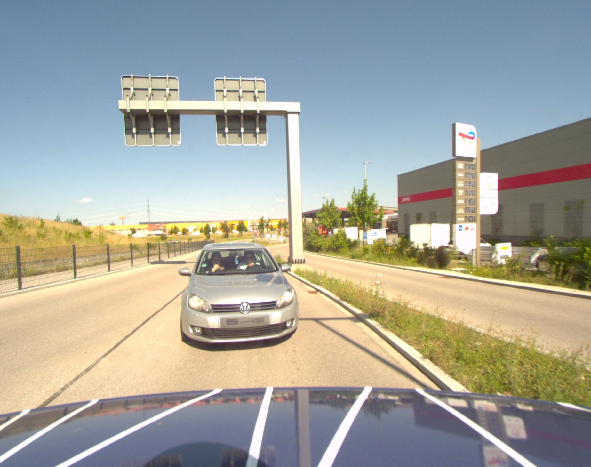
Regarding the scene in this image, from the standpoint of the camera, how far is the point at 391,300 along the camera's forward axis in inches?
307

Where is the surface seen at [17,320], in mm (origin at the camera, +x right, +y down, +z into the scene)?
(-6005, 1868, 5702)

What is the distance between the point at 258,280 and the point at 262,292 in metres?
0.68

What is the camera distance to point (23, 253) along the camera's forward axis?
62.8 ft

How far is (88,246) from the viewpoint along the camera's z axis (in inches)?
1095

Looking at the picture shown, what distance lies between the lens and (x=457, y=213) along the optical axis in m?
12.9

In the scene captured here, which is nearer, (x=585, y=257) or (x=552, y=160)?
(x=585, y=257)

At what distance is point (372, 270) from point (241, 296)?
36.8 feet

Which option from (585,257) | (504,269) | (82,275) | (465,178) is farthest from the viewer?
(82,275)

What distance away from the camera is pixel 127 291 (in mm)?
8984

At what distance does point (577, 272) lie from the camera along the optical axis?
10.3m

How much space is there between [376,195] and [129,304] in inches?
691

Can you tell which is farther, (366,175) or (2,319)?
(366,175)

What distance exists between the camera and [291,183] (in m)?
13.0

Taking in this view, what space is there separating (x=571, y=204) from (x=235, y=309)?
93.1 ft

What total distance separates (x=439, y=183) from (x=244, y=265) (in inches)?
1341

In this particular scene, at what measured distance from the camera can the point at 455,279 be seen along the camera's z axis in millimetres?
10663

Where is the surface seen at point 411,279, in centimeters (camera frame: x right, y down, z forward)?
(427, 174, 1136)

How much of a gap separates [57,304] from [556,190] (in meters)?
31.2

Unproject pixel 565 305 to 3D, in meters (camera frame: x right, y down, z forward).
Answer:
(6.09, 1.66, 7.18)

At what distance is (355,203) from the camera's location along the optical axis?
21.8 meters

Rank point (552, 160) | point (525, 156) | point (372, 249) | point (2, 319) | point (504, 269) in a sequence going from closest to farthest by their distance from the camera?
1. point (2, 319)
2. point (504, 269)
3. point (372, 249)
4. point (552, 160)
5. point (525, 156)
